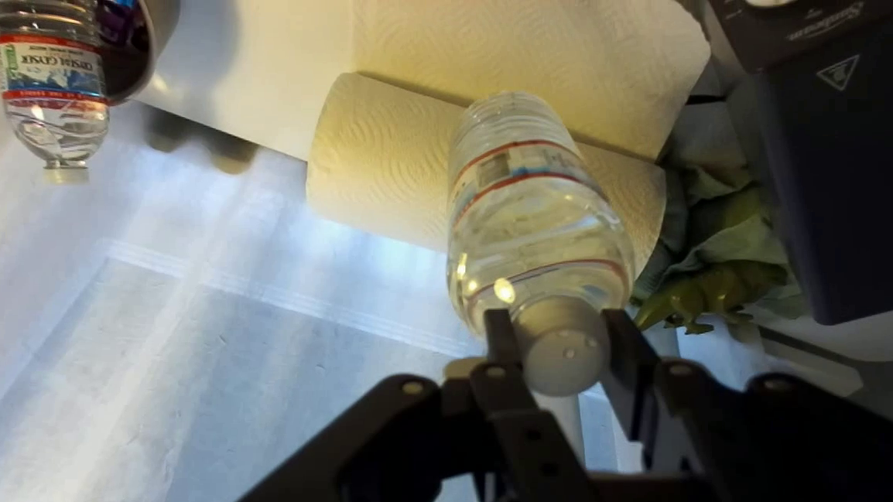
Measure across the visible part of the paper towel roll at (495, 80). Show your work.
Actual size ≈ 25.8 cm
Edge pixels: (381, 80), (696, 80)
Size in pixels = 696 - 381 = 315 px
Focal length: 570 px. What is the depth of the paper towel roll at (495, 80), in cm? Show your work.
Depth = focal length * actual size / size in pixels = 570 * 25.8 / 315 = 46.7 cm
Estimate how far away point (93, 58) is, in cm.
41.0
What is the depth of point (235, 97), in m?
0.525
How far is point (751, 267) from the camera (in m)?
0.548
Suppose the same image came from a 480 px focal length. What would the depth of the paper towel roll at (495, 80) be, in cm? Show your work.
Depth = focal length * actual size / size in pixels = 480 * 25.8 / 315 = 39.3 cm
